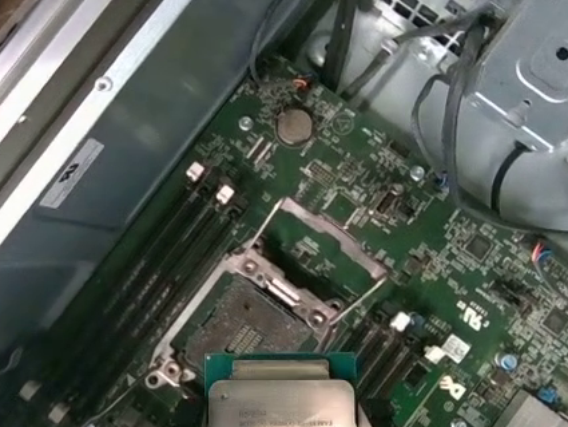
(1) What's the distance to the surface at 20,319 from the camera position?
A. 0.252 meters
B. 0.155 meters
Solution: A
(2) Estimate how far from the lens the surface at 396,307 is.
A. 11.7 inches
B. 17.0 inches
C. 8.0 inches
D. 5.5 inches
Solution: A
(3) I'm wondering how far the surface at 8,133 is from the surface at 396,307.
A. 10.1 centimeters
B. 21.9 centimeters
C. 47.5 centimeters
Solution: B
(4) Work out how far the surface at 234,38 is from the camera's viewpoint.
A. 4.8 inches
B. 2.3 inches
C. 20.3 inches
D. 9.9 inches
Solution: D
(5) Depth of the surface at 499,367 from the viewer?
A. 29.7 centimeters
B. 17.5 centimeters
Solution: A
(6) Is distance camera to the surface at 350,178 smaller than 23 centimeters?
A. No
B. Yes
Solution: A
